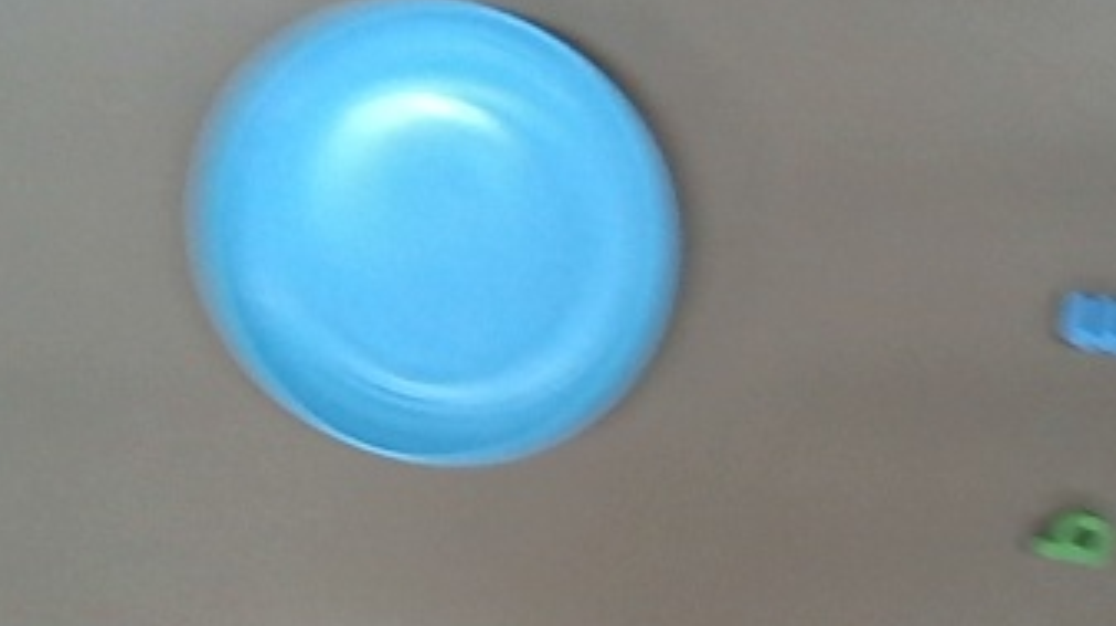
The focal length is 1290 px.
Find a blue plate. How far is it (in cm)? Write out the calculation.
Location: (428, 233)
Edges: (363, 450), (508, 13)
Apparent span = sqrt((508 - 363)**2 + (450 - 13)**2) = 460 px
Real span ~ 20.2 cm
Distance from the camera = focal length * real span / apparent span = 1290 * 20.2 / 460 = 56.6 cm
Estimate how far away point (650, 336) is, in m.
0.555
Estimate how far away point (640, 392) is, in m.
0.589
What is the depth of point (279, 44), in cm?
54.9
